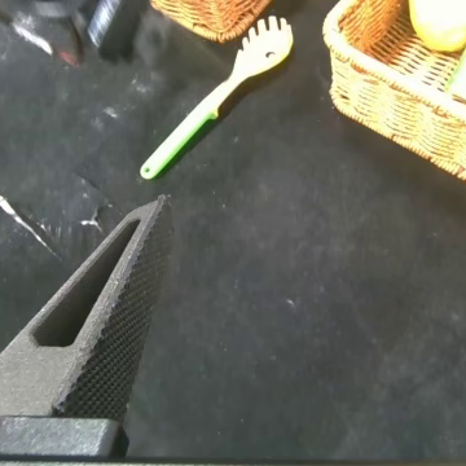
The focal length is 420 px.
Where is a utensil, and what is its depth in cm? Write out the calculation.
Pixel: (268, 40)
Opposite edges: (141, 169), (287, 24)
Size in pixels = √((287 - 141)² + (169 - 24)²) = 206 px
Actual size ≈ 18.0 cm
Distance = focal length × actual size / size in pixels = 420 × 18.0 / 206 = 36.7 cm
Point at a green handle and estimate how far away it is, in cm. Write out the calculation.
Pixel: (206, 111)
Opposite edges: (141, 175), (235, 83)
Size in pixels = √((235 - 141)² + (175 - 83)²) = 132 px
Actual size ≈ 10.9 cm
Distance = focal length × actual size / size in pixels = 420 × 10.9 / 132 = 34.7 cm
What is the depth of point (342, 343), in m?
0.275
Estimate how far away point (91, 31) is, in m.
0.232
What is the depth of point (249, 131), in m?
0.344
